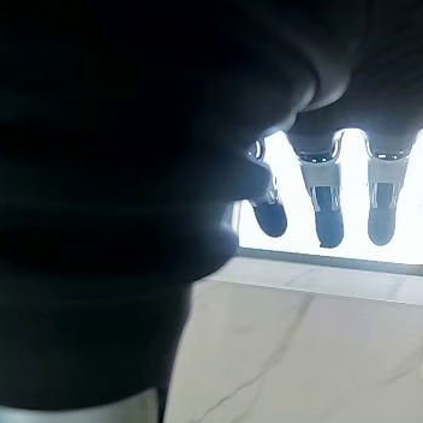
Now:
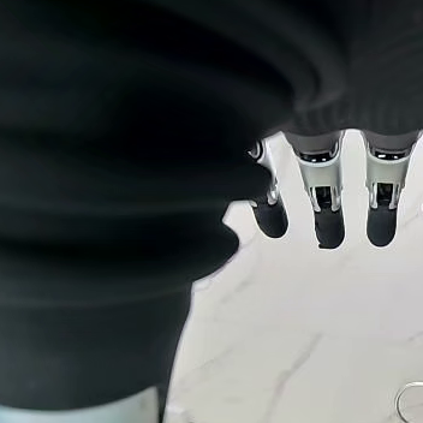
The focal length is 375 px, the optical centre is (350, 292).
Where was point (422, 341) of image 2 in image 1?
out of view
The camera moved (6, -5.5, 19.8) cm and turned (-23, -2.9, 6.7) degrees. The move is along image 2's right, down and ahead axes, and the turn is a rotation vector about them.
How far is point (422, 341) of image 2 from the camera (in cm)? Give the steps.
Match in image 1: out of view, so can't triangulate
Estimated depth ≈ 155.3 cm
